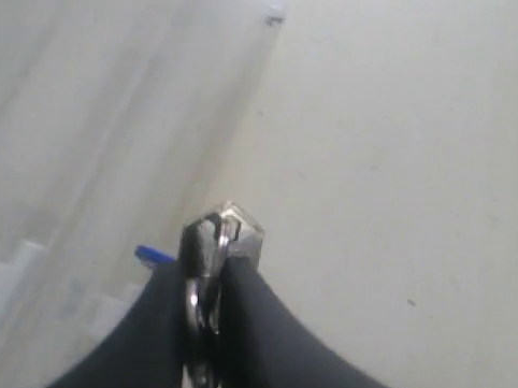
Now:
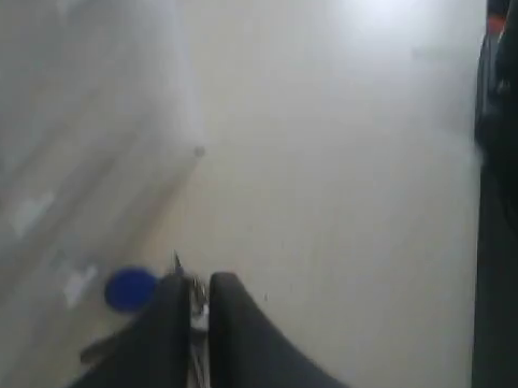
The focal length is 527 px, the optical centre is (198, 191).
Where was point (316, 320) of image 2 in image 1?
[508, 379]
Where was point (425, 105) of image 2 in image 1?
out of view
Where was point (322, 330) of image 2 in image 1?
out of view
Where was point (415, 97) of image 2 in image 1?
out of view
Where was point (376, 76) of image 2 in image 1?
out of view
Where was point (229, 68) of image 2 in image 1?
out of view
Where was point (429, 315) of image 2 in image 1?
out of view
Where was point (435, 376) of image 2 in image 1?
out of view
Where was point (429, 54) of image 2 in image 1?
out of view
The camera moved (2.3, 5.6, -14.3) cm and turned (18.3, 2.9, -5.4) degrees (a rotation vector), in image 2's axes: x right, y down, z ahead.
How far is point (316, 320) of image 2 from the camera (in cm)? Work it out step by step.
In image 1: (508, 379)
Lens distortion: small
Corrected for the turn = (508, 379) rotated by (-18.3, -2.9, 5.4) degrees = (500, 626)
Shift in y = 626 − 320 = 306 px
Pixels from centre = 626 − 191 = 435 px
Depth = (focal length × move down − pixels from centre × move ahead) / shift = (527 × 5.6 − 435 × (-14.3)) / 306 = (2951.2 − (-6220.5)) / 306 = 9171.7 / 306 = 30.0 cm
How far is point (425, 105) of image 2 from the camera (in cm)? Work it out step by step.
In image 1: out of view, so can't triangulate
Depth ≈ 40.5 cm
